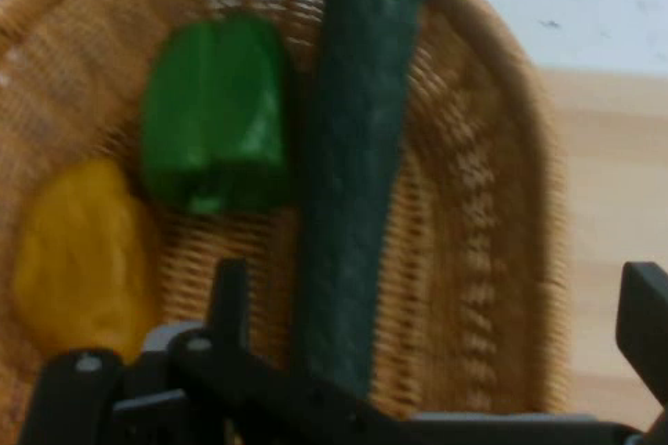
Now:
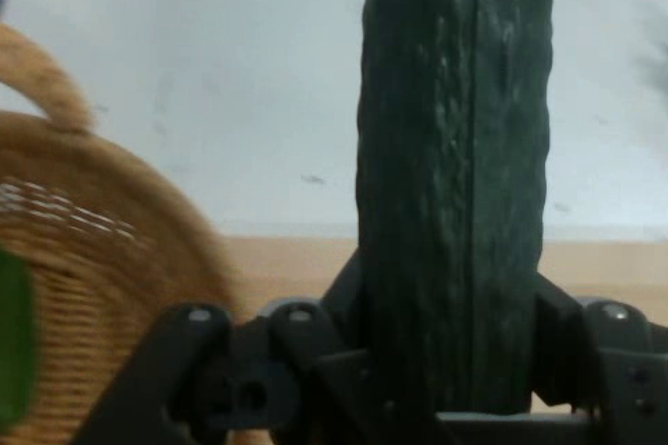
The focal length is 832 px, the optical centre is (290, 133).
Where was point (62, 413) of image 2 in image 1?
hidden
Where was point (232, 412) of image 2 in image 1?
moved
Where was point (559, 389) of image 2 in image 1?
out of view
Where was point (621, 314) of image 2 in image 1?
out of view
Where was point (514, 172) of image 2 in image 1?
out of view
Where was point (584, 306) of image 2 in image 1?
out of view
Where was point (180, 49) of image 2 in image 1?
out of view
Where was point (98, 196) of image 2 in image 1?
out of view
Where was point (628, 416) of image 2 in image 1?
on the gripper
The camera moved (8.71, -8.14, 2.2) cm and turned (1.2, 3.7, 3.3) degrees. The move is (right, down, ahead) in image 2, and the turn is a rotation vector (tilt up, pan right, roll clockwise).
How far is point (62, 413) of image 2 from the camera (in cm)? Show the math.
Same point in image 1: hidden, so can't triangulate
Depth ≈ 35.4 cm
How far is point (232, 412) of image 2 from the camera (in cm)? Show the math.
Same point in image 1: it moved, so can't triangulate
Depth ≈ 12.5 cm
